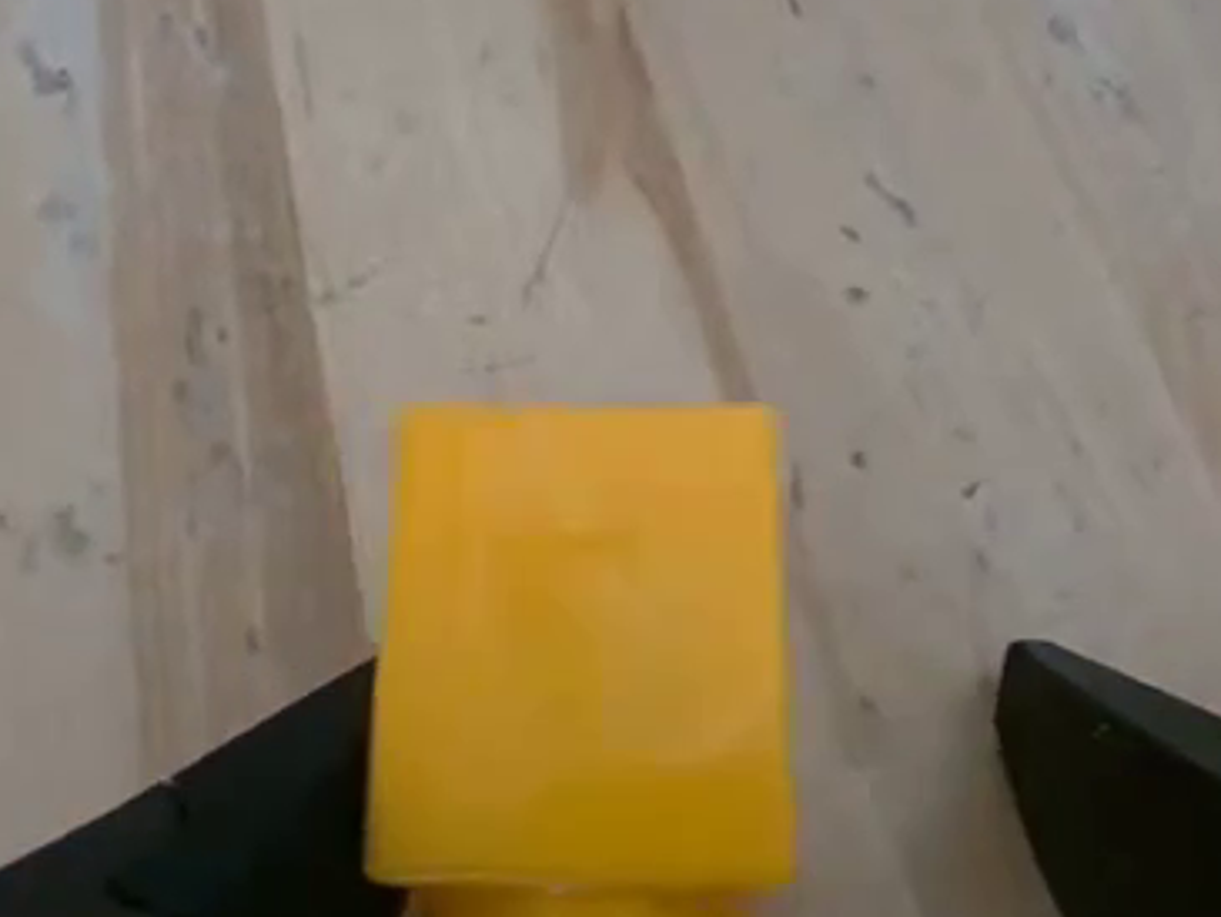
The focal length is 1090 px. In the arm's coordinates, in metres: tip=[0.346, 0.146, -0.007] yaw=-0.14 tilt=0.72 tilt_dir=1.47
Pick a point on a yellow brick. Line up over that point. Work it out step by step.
Yellow brick: at (583, 660)
Where the gripper would land: (712, 690)
Error right in the picture ≈ -0.011 m
Error up in the picture ≈ -0.005 m (as if seen from straight overhead; perspective puts the point's pixel above the landing spot)
Picture right, in the arm's axes = (cos(yaw), sin(yaw)) = (cos(-0.14), sin(-0.14)) = (0.990, -0.140)
Picture up, in the arm's axes = (-sin(yaw), cos(yaw)) = (0.140, 0.990)
Move = error right × picture right + error up × picture up = -0.011 × (0.990, -0.140) + (-0.005) × (0.140, 0.990) = (-0.012, -0.003) m
New position = tip + move = (0.346, 0.146) + (-0.012, -0.003) = (0.334, 0.143) m
Length of the move = √((-0.012)² + (-0.003)²) = 0.012 m
Lined up already (within 0.02 m)? 0.012 < 0.02, so yes
